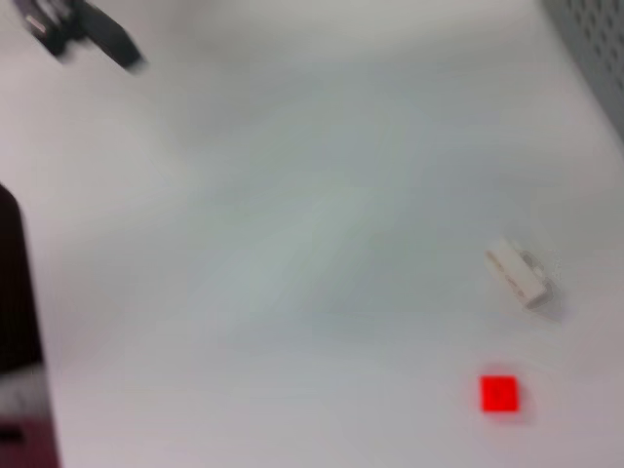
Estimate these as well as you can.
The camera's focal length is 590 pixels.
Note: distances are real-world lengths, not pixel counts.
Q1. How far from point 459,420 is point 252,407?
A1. 10.1 cm.

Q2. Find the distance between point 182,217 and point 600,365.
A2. 23.2 cm.

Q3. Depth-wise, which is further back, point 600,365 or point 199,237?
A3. Point 199,237.

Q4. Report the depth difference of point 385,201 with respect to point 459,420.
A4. 4.7 cm.

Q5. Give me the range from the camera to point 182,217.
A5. 34.6 cm.

